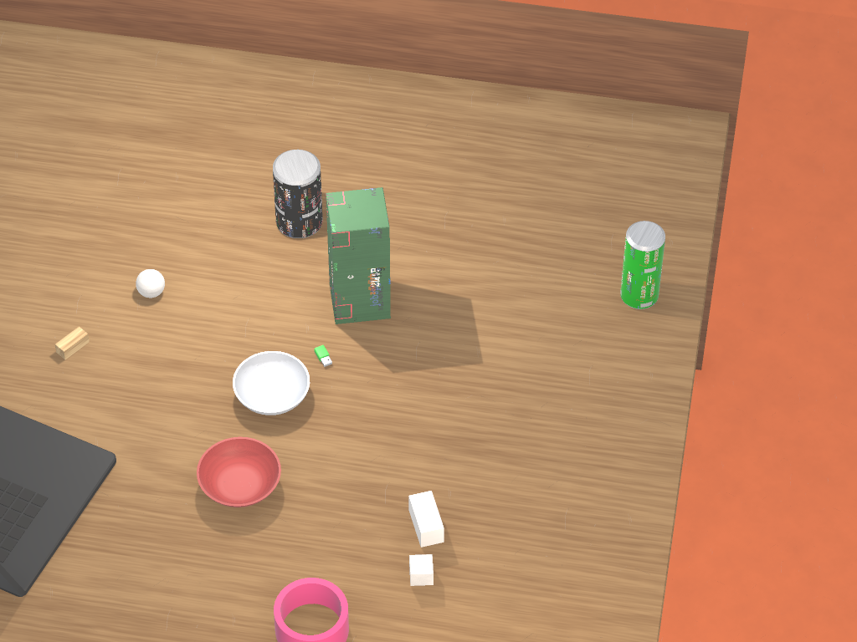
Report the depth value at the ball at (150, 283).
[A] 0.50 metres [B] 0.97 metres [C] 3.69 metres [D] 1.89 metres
[C] 3.69 metres
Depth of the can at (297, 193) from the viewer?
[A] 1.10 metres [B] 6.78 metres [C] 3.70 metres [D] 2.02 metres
[C] 3.70 metres
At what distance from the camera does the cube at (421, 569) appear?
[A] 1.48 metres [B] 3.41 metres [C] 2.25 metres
[B] 3.41 metres
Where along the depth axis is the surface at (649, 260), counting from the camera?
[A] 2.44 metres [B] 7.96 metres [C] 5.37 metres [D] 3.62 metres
[D] 3.62 metres
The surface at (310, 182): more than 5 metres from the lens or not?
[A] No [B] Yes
[A] No
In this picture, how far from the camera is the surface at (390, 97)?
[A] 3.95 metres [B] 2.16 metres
[A] 3.95 metres
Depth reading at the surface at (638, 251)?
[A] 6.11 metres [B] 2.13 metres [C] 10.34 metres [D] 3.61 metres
[D] 3.61 metres
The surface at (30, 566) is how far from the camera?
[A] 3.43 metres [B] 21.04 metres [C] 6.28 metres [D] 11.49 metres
[A] 3.43 metres
